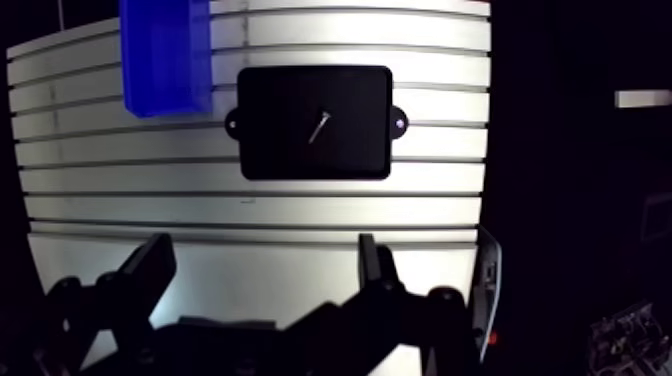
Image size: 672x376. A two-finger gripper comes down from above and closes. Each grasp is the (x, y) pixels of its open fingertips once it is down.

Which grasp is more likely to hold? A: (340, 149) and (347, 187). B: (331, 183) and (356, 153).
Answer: A

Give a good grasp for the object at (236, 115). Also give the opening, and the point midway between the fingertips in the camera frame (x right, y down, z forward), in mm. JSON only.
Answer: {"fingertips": [[299, 114], [348, 124]], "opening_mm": 65, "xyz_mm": [-11, -104, 495]}

